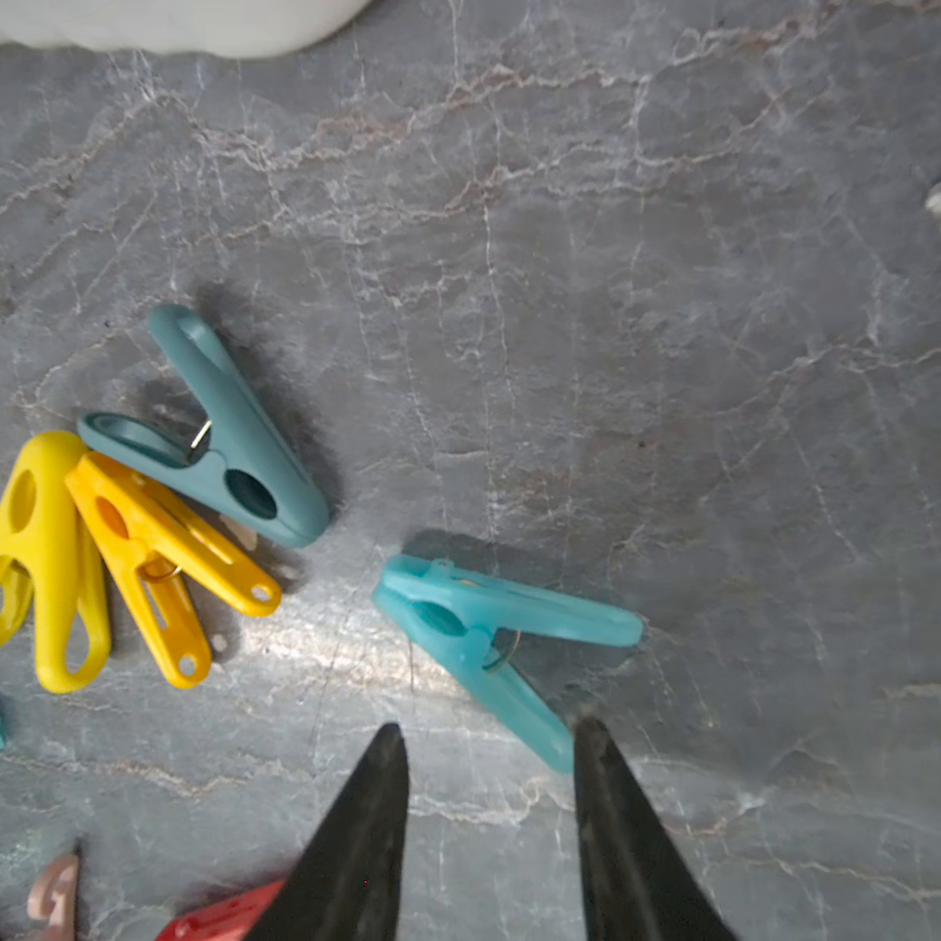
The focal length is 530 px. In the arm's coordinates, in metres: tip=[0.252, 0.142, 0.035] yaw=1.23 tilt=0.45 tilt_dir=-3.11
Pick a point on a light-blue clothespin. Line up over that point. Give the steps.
Light-blue clothespin: at (474, 628)
Going straight down, the gripper lands at: (496, 710)
Offset right in the picture ≈ -0.005 m
Offset up in the picture ≈ 0.016 m
Picture right, in the arm's axes = (cos(yaw), sin(yaw)) = (cos(1.23), sin(1.23)) = (0.334, 0.942)
Picture up, in the arm's axes = (-sin(yaw), cos(yaw)) = (-0.942, 0.334)
Move = offset right × picture right + offset up × picture up = -0.005 × (0.334, 0.942) + 0.016 × (-0.942, 0.334) = (-0.017, 0.001) m
Goal = tip + move = (0.252, 0.142) + (-0.017, 0.001) = (0.235, 0.143) m
Length of the move = √((-0.017)² + 0.001²) = 0.017 m
Lined up before moving (within 0.02 m)? 0.017 < 0.02, so yes
